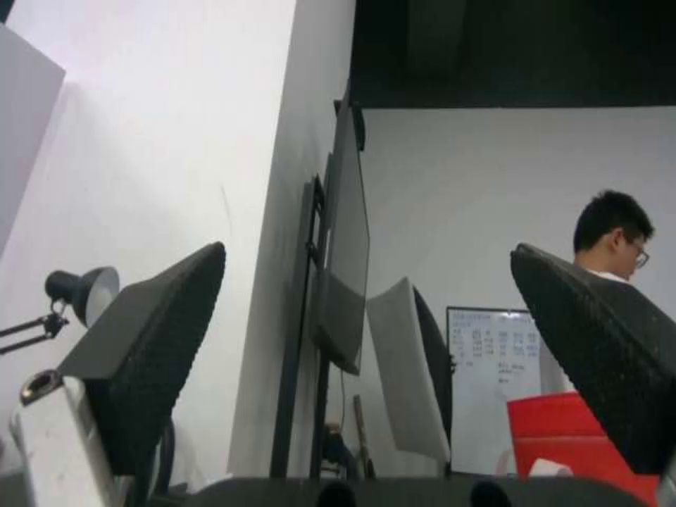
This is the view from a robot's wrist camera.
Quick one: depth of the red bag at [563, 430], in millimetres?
257 millimetres
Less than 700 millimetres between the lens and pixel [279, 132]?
no
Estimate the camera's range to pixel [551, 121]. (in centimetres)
307.8 centimetres
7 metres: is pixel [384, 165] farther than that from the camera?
no
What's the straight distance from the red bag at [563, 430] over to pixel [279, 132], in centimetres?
95.9 centimetres
